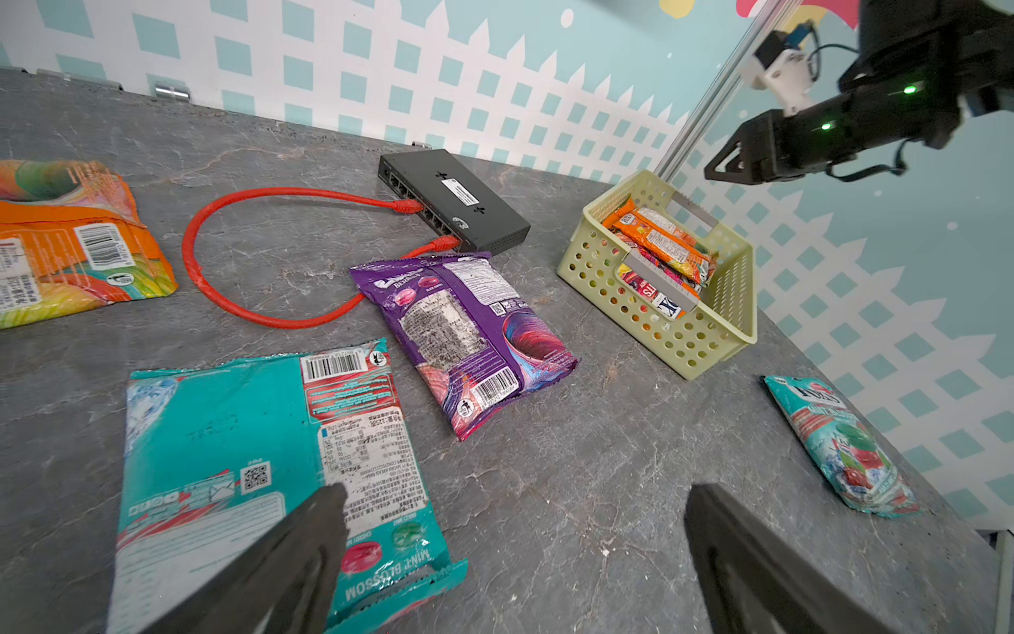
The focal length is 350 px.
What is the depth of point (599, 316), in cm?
41.3
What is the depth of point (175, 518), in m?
0.155
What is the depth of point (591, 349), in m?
0.369
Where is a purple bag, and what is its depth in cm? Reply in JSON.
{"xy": [484, 351], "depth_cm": 27.4}
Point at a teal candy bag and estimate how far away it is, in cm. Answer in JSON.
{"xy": [857, 467], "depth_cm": 37.2}
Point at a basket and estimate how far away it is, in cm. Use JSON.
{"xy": [713, 331], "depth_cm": 35.4}
